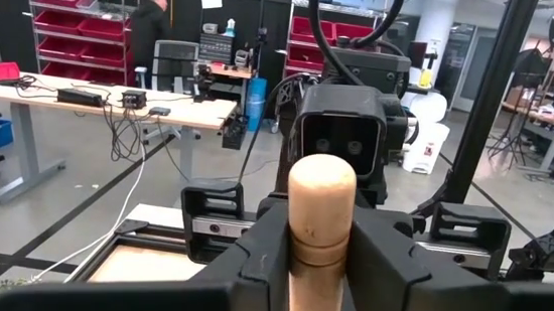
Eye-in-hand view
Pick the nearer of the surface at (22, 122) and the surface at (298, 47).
The surface at (22, 122).
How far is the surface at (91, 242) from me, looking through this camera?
6.8 feet.
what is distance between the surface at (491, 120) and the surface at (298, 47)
14.2 feet.
